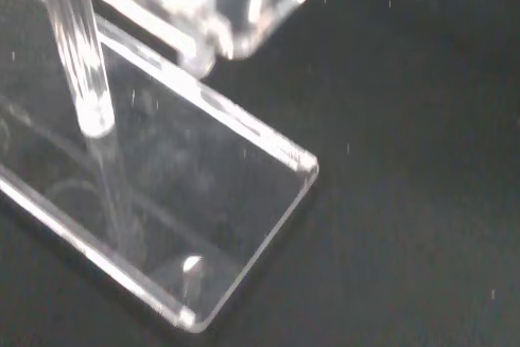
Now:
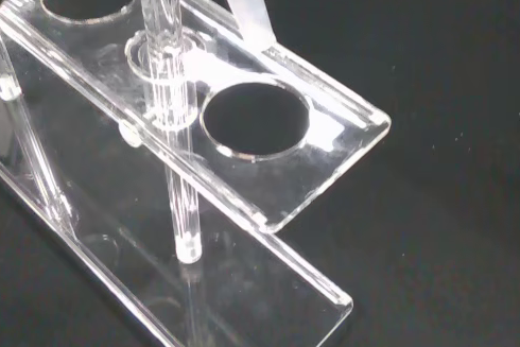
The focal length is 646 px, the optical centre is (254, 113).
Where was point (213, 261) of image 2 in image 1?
[132, 130]
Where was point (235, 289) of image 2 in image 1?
[163, 163]
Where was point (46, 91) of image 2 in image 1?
out of view
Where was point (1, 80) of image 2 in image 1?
out of view
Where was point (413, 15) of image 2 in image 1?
out of view
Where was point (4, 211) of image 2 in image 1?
out of view
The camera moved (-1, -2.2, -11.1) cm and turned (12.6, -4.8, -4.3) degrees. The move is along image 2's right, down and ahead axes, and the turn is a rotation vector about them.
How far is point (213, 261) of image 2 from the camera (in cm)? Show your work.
In image 1: (132, 130)
Lens distortion: small
With the camera's turn undone = (132, 130) rotated by (-12.6, 4.8, 4.3) degrees = (178, 267)
Shift in x = 178 - 213 = -35 px
Pixels from centre = 178 - 254 = -76 px
Depth = (focal length * move right - pixels from centre * move ahead) / shift = (646 * (-1) - (-76) * (-11.1)) / (-35) = (-646 - 843.6) / (-35) = -1489.6 / (-35) = 42.6 cm
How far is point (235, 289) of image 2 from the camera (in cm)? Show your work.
In image 1: (163, 163)
Lens distortion: small
With the camera's turn undone = (163, 163) rotated by (-12.6, 4.8, 4.3) degrees = (206, 304)
Shift in x = 206 - 235 = -29 px
Pixels from centre = 206 - 254 = -48 px
Depth = (focal length * move right - pixels from centre * move ahead) / shift = (646 * (-1) - (-48) * (-11.1)) / (-29) = (-646 - 532.8) / (-29) = -1178.8 / (-29) = 40.6 cm
